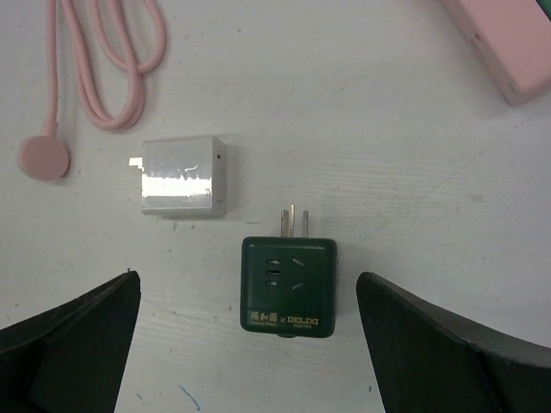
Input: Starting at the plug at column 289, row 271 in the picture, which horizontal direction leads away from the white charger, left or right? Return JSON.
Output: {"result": "right"}
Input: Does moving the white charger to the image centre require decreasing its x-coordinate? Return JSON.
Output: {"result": "no"}
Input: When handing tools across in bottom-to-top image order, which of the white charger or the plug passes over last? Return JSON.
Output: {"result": "the white charger"}
